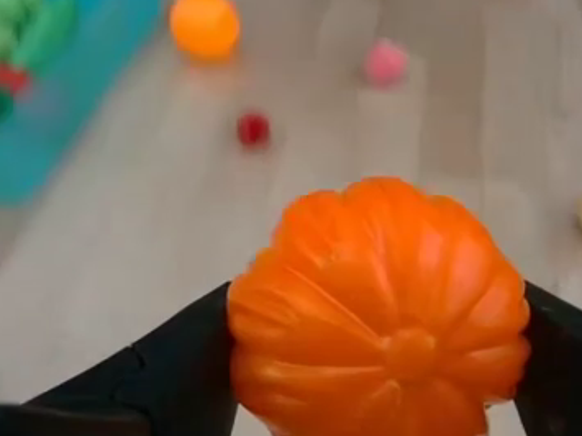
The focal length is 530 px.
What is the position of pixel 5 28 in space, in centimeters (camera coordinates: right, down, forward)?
(-20.8, -13.8, 39.4)

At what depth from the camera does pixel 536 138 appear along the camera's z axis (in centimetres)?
38.9

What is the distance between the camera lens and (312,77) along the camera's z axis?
1.371 ft

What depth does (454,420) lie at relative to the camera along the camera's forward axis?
8.4cm

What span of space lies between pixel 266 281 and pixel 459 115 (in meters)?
0.350

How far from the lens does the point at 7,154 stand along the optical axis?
314 mm

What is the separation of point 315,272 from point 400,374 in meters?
0.021

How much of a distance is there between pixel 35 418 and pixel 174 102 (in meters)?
0.375

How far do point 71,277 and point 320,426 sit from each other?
0.853 feet

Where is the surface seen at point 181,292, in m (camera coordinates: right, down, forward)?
(-0.062, 0.043, 0.306)

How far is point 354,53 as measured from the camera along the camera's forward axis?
438 millimetres

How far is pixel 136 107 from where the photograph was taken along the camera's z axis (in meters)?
0.391

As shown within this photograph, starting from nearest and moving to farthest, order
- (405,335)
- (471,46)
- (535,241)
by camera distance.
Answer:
(405,335) < (535,241) < (471,46)

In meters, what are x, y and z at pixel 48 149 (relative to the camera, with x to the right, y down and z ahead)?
(-0.156, -0.044, 0.348)

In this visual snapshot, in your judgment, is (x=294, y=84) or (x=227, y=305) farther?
(x=294, y=84)

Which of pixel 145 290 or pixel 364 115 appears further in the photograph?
pixel 364 115

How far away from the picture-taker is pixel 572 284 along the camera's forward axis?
0.317 meters

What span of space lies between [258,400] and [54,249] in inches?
10.60

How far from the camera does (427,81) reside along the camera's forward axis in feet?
1.384

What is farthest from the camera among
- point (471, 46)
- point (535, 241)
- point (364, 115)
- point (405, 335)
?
point (471, 46)

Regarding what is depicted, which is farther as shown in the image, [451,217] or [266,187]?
[266,187]

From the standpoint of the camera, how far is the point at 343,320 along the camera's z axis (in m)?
0.083

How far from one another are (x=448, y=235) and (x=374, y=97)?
1.101 feet
